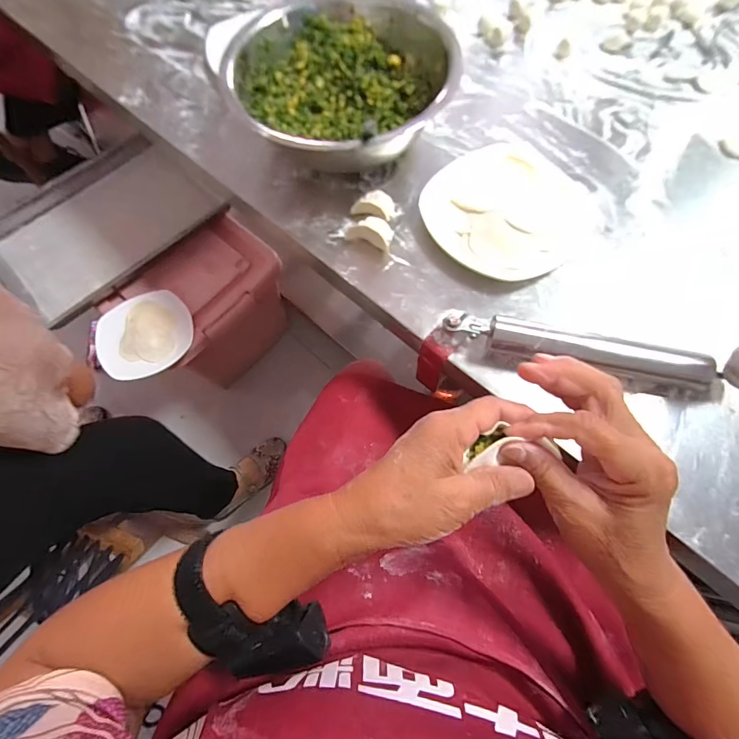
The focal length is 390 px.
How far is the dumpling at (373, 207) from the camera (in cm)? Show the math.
Edges: (351, 206), (396, 214)
Physical span ≈ 5.5 cm
Span in pixels = √((396 - 351)² + (214 - 206)²) = 46 px
Depth = focal length × physical span / span in pixels = 390 × 5.5 / 46 = 46.6 cm
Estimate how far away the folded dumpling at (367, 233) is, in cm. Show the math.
Edges: (346, 226), (392, 241)
Physical span ≈ 5.6 cm
Span in pixels = √((392 - 346)² + (241 - 226)²) = 48 px
Depth = focal length × physical span / span in pixels = 390 × 5.6 / 48 = 45.5 cm
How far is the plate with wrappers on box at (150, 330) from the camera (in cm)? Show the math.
Edges: (94, 335), (194, 335)
Physical span ≈ 19.1 cm
Span in pixels = 194 - 94 = 100 px
Depth = focal length × physical span / span in pixels = 390 × 19.1 / 100 = 74.5 cm
